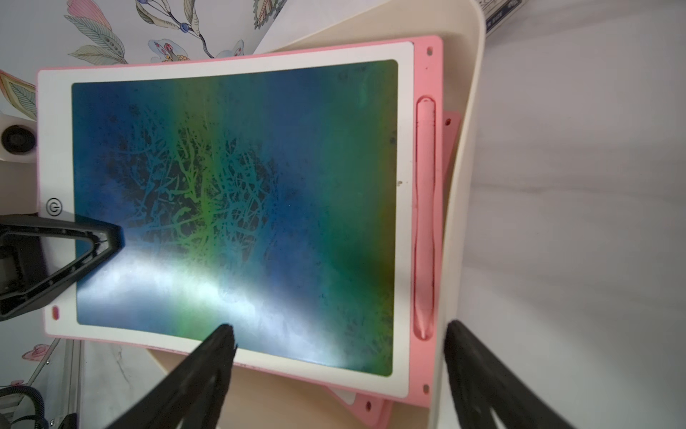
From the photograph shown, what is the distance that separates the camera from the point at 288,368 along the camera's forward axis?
0.134m

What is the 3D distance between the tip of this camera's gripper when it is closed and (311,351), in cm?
4.5

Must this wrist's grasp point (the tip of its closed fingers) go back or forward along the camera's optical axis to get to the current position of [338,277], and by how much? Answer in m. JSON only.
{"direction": "forward", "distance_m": 0.034}

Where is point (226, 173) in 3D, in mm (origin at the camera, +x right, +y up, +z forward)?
(-66, 18, 147)

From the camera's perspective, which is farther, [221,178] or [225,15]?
[225,15]

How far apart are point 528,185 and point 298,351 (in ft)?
0.556

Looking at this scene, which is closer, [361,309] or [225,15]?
[361,309]

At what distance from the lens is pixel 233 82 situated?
147 millimetres

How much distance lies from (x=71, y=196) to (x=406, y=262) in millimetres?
230

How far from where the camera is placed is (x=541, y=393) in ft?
0.400

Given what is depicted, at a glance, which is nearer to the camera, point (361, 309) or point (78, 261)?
point (361, 309)

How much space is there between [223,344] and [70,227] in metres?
0.161

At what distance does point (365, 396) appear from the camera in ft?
0.467

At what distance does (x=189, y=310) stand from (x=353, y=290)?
104mm

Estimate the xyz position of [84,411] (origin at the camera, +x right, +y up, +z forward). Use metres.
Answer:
(-0.371, -0.285, 0.356)

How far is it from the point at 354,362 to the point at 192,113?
168 mm

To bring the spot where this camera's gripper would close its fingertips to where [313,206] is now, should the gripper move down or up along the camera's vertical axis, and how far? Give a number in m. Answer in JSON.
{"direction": "up", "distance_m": 0.051}

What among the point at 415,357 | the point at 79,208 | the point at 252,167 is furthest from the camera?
the point at 79,208

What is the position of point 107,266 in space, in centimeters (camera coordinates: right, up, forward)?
(-15.4, -3.8, 16.2)

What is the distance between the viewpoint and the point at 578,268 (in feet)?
0.422

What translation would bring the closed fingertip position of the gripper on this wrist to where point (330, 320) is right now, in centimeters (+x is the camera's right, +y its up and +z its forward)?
(-0.3, -0.7, 3.5)

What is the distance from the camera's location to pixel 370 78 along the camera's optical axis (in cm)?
12.9

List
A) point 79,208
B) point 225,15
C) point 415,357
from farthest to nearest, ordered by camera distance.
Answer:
point 225,15 > point 79,208 > point 415,357

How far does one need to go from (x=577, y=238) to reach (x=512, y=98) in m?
0.098

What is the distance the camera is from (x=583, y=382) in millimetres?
116

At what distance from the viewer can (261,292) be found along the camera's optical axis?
0.140 meters

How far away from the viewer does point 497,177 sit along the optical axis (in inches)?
6.39
